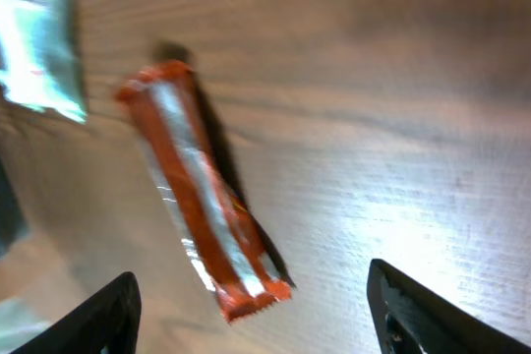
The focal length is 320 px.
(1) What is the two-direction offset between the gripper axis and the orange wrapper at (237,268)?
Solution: 0.5 cm left and 6.9 cm down.
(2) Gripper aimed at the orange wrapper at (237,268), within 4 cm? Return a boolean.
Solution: False
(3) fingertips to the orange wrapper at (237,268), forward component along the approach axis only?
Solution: About 9.0 cm.
